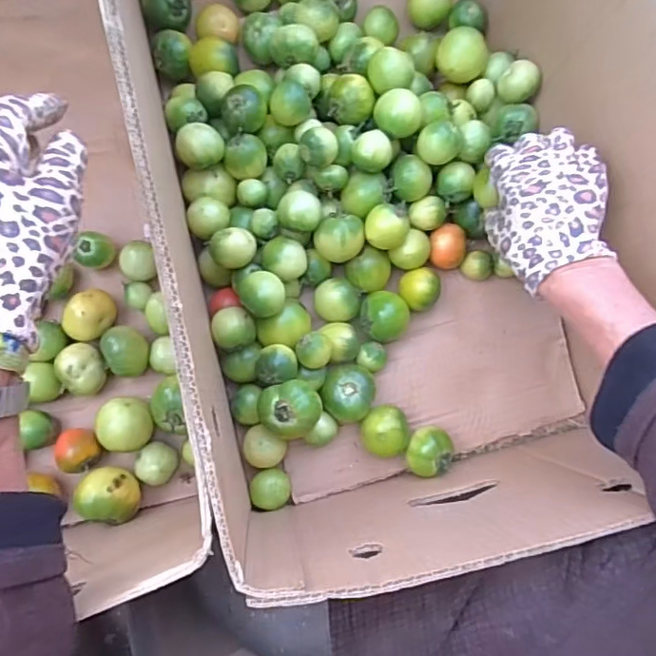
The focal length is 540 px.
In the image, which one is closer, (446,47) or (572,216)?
(572,216)

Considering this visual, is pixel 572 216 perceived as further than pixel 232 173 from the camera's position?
No

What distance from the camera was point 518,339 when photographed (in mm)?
527

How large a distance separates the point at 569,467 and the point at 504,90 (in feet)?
1.10

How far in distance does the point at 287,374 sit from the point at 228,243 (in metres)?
0.12

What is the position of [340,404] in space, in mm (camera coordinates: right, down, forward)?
(11, 66, 469)

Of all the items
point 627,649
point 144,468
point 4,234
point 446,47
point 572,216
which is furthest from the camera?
point 446,47

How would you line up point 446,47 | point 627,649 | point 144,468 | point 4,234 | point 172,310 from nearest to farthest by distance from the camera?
point 4,234 → point 172,310 → point 627,649 → point 144,468 → point 446,47

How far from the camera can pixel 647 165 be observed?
0.41 m

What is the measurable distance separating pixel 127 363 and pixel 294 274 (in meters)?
0.16

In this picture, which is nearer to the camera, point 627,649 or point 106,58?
point 627,649

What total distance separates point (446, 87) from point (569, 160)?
0.18 meters

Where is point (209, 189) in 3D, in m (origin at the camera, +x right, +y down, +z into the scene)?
(-0.106, -0.124, 0.488)

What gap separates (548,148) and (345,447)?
304mm

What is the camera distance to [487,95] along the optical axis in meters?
0.51

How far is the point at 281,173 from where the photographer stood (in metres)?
0.48

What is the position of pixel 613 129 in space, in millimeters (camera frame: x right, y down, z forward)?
(226, -157, 435)

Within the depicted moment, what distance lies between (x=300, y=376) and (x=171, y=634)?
0.22m

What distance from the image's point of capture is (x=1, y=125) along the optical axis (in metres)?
0.27

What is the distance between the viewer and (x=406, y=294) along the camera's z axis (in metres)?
0.51

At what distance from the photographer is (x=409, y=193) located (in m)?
0.49

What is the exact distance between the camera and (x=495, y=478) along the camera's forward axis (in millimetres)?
449

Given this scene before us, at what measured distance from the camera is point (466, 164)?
0.49 meters
